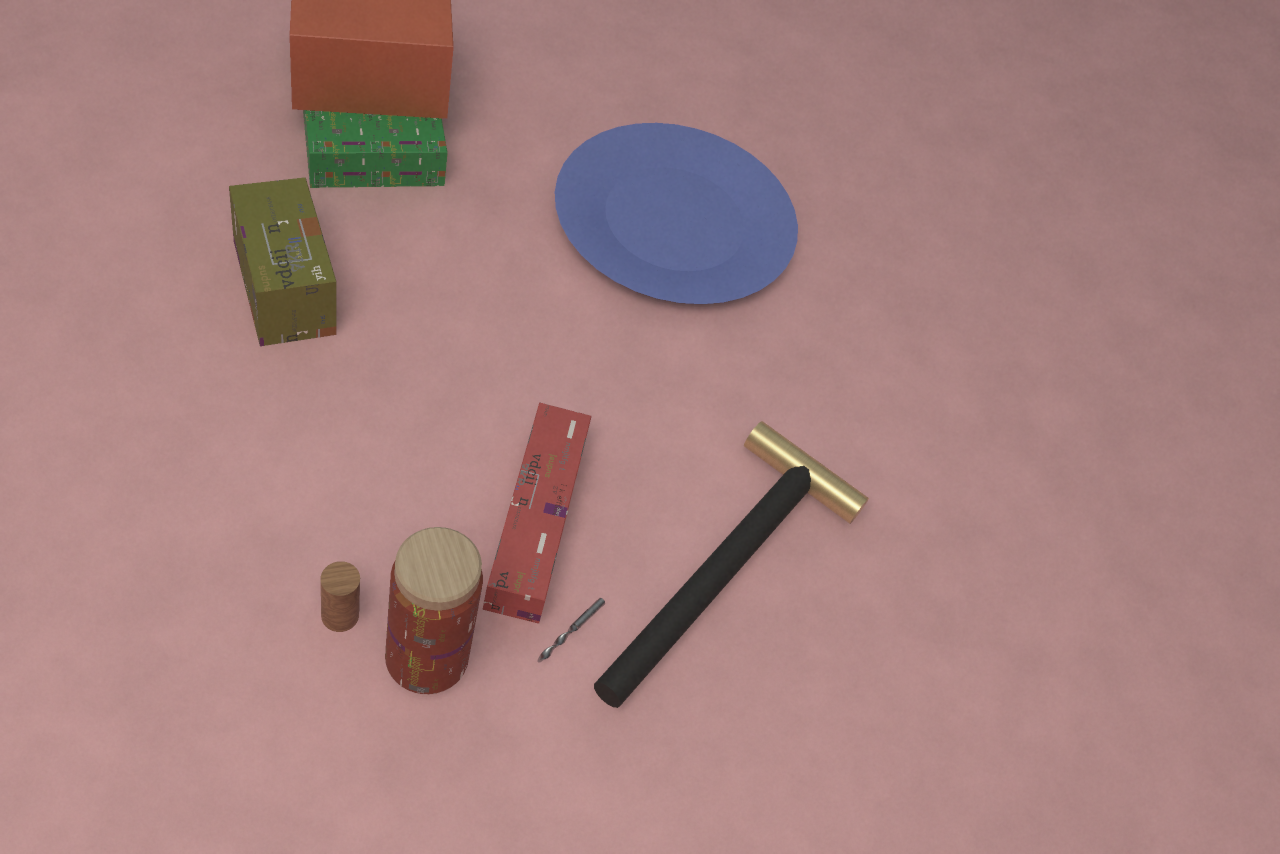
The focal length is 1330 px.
Tell me the distance from the camera to the spot at (63, 201).
Roughly 115.5 cm.

Would the box at (283, 261) be farther from the viewpoint than the jar at (432, 609)?
Yes.

distance camera the hammer at (731, 555)
Roughly 104.2 cm.

